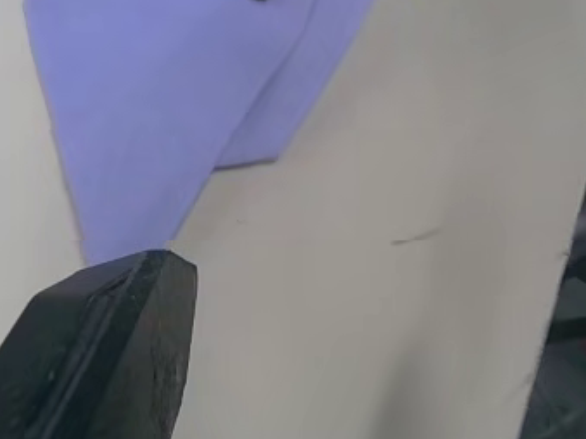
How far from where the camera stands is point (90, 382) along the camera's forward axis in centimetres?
6.5

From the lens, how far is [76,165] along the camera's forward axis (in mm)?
184

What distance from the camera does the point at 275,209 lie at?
0.19 metres

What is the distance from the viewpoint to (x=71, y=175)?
18.2 cm

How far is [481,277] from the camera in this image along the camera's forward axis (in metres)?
0.19

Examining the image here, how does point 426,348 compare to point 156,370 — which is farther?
point 426,348

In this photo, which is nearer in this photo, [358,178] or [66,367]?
[66,367]

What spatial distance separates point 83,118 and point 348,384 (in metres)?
0.10

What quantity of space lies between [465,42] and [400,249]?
0.09m

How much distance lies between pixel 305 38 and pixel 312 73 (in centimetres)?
1.5

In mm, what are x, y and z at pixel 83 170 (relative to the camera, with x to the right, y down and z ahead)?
(-54, -13, 183)

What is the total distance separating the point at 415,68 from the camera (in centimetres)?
22.6

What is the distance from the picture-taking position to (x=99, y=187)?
0.595 ft

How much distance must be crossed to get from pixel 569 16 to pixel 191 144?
0.16 m

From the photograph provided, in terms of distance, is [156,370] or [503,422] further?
[503,422]

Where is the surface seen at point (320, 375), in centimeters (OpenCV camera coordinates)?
(0.7, 3.8, 16.5)

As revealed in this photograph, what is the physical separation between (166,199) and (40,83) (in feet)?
0.17

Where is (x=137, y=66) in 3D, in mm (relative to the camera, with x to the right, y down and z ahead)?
(-45, -45, 204)

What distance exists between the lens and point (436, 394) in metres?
0.17

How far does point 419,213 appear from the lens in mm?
195

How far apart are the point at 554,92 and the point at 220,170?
0.12m
